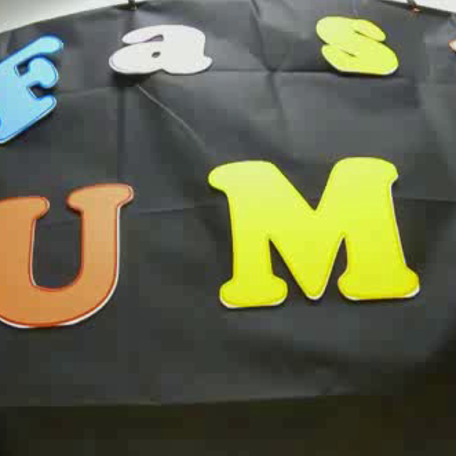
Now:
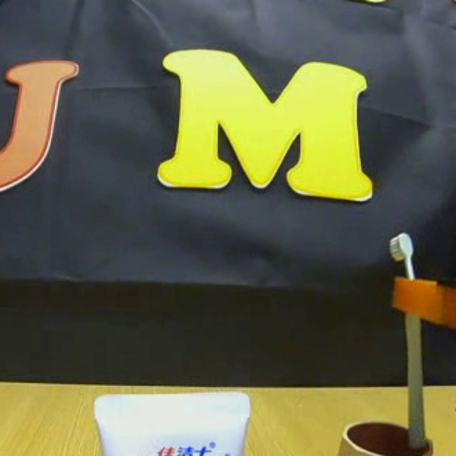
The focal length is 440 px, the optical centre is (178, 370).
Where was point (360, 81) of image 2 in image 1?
[391, 171]
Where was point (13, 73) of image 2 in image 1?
[73, 199]
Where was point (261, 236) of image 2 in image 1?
[322, 346]
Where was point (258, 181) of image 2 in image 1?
[312, 292]
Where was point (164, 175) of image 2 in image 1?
[226, 297]
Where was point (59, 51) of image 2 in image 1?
[111, 172]
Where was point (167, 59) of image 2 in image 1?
[212, 176]
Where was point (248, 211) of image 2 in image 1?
[307, 323]
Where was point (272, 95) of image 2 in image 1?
[312, 201]
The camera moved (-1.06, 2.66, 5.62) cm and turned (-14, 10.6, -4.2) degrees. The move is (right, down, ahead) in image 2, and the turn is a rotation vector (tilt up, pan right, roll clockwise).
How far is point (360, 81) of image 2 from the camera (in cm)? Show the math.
Same point in image 1: (391, 171)
Lens distortion: too large to triangulate
Depth by eye ≈ 57.5 cm
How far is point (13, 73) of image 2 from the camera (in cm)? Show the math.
Same point in image 1: (73, 199)
Lens distortion: too large to triangulate
Depth by eye ≈ 51.4 cm
